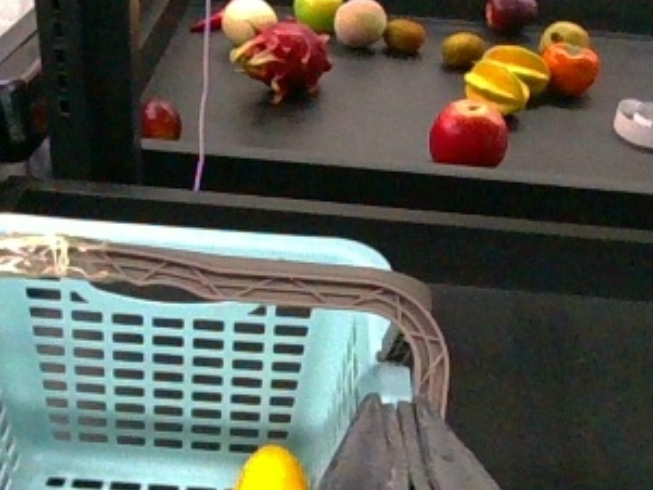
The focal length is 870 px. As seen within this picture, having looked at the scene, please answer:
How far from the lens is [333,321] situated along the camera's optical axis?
58.5 centimetres

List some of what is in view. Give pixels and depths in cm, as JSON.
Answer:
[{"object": "grey-brown handle", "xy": [77, 265], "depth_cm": 32.7}]

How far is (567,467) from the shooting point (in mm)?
683

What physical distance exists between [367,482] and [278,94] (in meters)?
1.18

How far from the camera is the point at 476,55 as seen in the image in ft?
4.58

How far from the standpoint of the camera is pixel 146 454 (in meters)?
0.64

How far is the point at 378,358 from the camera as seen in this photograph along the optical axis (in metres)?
0.47

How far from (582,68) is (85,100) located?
0.79m

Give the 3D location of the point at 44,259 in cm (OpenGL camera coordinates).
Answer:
(-10.7, -0.5, -32.5)

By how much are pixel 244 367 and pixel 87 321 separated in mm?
113

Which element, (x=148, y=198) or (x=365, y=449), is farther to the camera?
(x=148, y=198)

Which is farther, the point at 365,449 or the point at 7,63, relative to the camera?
the point at 7,63

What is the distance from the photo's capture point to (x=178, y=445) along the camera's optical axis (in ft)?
2.10

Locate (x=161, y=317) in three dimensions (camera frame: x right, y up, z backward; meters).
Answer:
(-0.113, -0.050, -0.588)

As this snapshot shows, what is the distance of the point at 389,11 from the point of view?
5.168ft

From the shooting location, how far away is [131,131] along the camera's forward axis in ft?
2.89

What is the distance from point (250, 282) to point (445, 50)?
1.15 m
